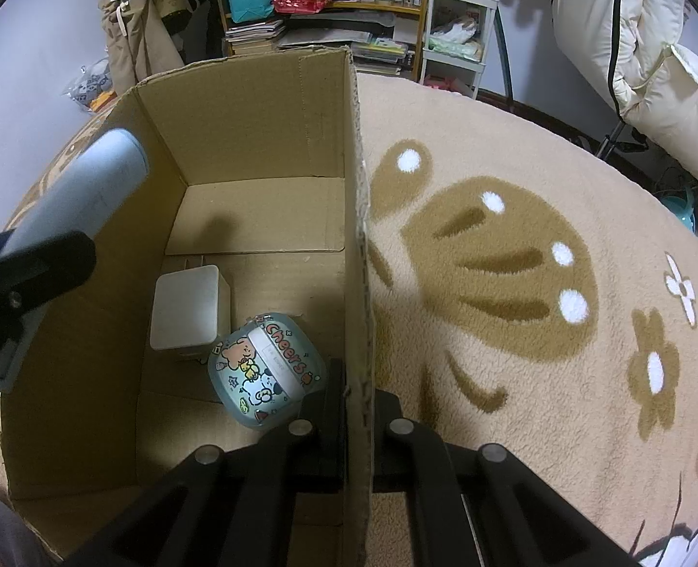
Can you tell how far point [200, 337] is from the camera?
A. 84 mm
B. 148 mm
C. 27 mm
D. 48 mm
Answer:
B
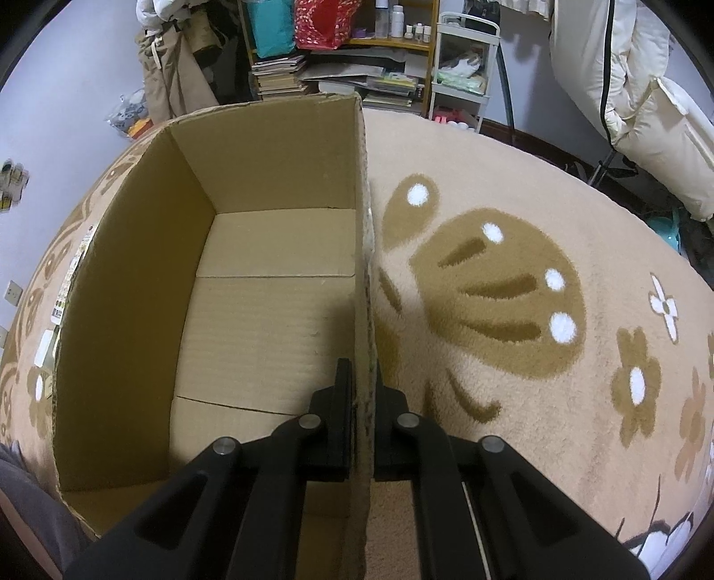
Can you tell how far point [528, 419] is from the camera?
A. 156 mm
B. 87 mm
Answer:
A
